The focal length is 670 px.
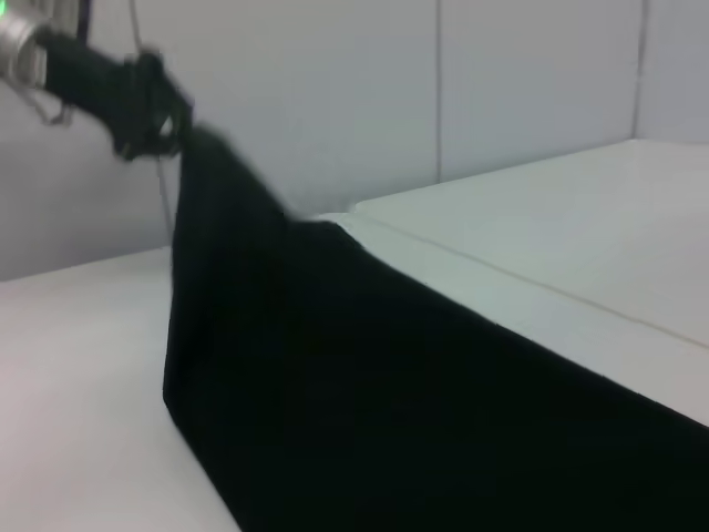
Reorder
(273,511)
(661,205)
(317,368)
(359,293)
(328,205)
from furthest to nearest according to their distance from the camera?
(328,205) → (661,205) → (359,293) → (317,368) → (273,511)

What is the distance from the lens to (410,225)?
0.80 m

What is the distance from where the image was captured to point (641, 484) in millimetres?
329

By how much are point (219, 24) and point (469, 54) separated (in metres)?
0.36

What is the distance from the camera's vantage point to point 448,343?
1.591ft

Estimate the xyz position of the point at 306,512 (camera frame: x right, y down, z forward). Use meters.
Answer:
(-0.027, 0.120, 0.332)

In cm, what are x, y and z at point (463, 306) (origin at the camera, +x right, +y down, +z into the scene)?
(8.5, 3.2, 55.8)

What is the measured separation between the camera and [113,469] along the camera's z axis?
38.3cm

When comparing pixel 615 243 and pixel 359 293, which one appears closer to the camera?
pixel 359 293

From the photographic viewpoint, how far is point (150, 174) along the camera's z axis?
0.82 m

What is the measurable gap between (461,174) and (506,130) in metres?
0.10

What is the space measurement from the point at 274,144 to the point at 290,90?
0.236 feet

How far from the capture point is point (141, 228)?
829 millimetres

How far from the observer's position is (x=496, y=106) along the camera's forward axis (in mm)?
1014

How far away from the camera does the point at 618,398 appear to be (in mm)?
402

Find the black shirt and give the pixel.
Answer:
(332, 378)

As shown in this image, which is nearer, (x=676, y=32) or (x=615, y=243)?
(x=615, y=243)

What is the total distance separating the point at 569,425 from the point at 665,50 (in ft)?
2.94
